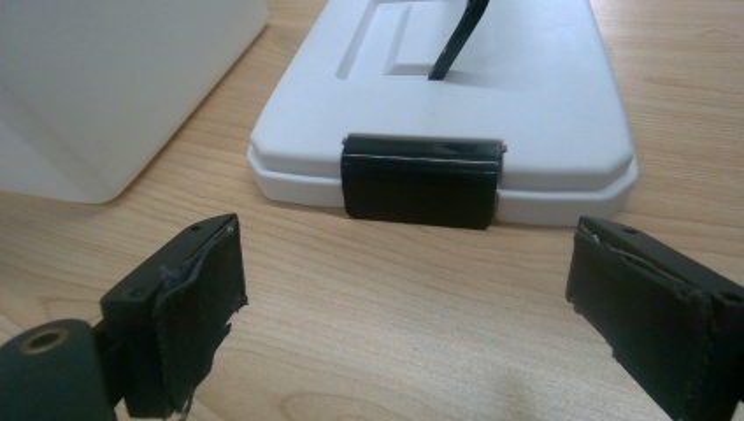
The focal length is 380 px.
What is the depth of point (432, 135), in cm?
17.1
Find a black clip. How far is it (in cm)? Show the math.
Position in the image: (420, 179)
Opposite edges: (342, 178), (496, 184)
Span in pixels = √((496 - 342)² + (184 - 178)²) = 154 px
Actual span ≈ 6.6 cm
Depth = focal length · actual span / span in pixels = 380 · 6.6 / 154 = 16.3 cm
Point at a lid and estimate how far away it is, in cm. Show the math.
Position in the image: (518, 97)
Opposite edges: (262, 113), (623, 113)
Span in pixels = 623 - 262 = 361 px
Actual span ≈ 17.0 cm
Depth = focal length · actual span / span in pixels = 380 · 17.0 / 361 = 17.9 cm
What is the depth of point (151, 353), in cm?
6.1
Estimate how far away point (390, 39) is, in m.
0.238
